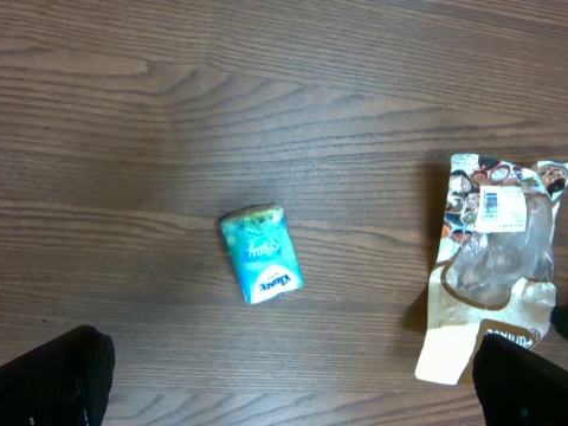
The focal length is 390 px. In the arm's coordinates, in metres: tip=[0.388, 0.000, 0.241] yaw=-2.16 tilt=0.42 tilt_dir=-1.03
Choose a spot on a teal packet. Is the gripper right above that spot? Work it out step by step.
Teal packet: pixel (256, 232)
Going straight down, the gripper lands at: (238, 236)
Error right in the picture ≈ 0.014 m
Error up in the picture ≈ 0.003 m
Picture right, in the arm's axes = (cos(yaw), sin(yaw)) = (cos(-2.16), sin(-2.16)) = (-0.556, -0.831)
Picture up, in the arm's axes = (-sin(yaw), cos(yaw)) = (0.831, -0.556)
Move = error right × picture right + error up × picture up = 0.014 × (-0.556, -0.831) + 0.003 × (0.831, -0.556) = (-0.005, -0.013) m
New position = tip + move = (0.388, 0.000) + (-0.005, -0.013) = (0.383, -0.013) m
Distance to move = √((-0.005)² + (-0.013)²) = 0.014 m
Lined up (within 0.02 m)? 0.014 < 0.02, so yes
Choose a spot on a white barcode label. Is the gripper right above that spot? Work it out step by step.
White barcode label: pixel (503, 212)
Going straight down, the gripper lands at: (238, 236)
Error right in the picture ≈ 0.218 m
Error up in the picture ≈ 0.021 m
Picture right, in the arm's axes = (cos(yaw), sin(yaw)) = (cos(-2.16), sin(-2.16)) = (-0.556, -0.831)
Picture up, in the arm's axes = (-sin(yaw), cos(yaw)) = (0.831, -0.556)
Move = error right × picture right + error up × picture up = 0.218 × (-0.556, -0.831) + 0.021 × (0.831, -0.556) = (-0.104, -0.193) m
New position = tip + move = (0.388, 0.000) + (-0.104, -0.193) = (0.284, -0.193) m
Distance to move = √((-0.104)² + (-0.193)²) = 0.219 m
Lined up (within 0.02 m)? 0.219 ≥ 0.02, so no
